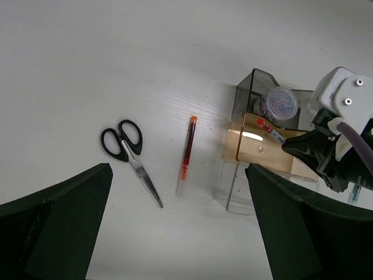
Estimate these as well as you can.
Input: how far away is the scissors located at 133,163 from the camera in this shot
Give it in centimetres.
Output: Roughly 37.1 centimetres from the viewpoint.
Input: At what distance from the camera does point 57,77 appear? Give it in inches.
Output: Approximately 13.9 inches.
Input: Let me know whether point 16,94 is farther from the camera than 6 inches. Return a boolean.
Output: true
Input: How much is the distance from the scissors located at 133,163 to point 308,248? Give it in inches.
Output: My estimate is 12.7 inches.
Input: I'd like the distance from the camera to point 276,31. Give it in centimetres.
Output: Its depth is about 46.7 centimetres.
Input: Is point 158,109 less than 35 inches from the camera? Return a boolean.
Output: true
